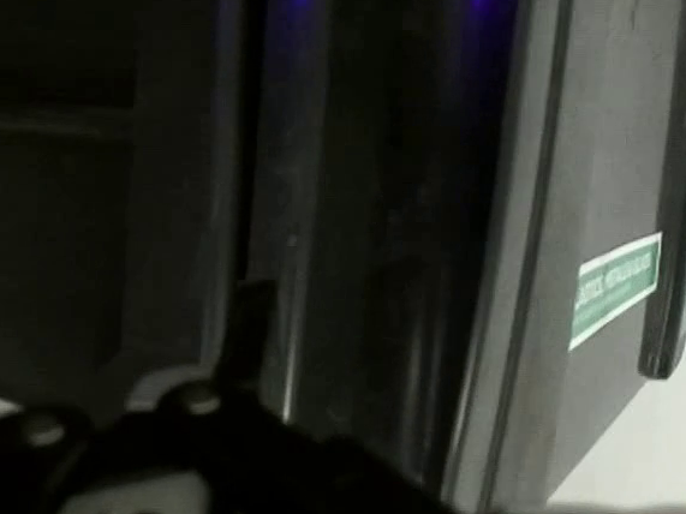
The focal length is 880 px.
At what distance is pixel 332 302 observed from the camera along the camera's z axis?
203mm

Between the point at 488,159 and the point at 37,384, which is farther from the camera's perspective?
the point at 37,384

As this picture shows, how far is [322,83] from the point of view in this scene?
0.625 feet

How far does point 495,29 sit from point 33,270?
0.508 feet

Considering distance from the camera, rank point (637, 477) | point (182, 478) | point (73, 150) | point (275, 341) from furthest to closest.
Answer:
point (637, 477) → point (73, 150) → point (275, 341) → point (182, 478)

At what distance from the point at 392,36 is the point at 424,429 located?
3.57 inches

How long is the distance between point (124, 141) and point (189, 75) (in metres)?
0.048

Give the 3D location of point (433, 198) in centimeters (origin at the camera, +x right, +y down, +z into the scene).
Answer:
(2.1, -1.3, 20.0)

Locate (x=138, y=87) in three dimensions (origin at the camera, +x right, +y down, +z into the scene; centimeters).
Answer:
(-4.8, -4.0, 20.5)

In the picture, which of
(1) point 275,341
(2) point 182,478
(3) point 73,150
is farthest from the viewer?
(3) point 73,150

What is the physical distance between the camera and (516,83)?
0.628 ft

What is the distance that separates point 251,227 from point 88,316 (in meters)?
0.078

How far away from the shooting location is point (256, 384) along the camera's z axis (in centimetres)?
12.8

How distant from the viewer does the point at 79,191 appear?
247mm

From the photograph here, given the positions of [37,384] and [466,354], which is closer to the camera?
[466,354]

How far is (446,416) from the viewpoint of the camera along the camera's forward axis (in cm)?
20.3

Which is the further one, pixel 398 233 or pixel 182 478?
pixel 398 233

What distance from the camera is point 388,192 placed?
205 millimetres

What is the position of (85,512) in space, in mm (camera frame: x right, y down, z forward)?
(-31, 31, 109)

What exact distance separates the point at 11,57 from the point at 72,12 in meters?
0.029

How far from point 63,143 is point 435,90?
0.369ft

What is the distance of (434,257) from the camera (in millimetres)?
202

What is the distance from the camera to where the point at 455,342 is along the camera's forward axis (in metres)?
0.201
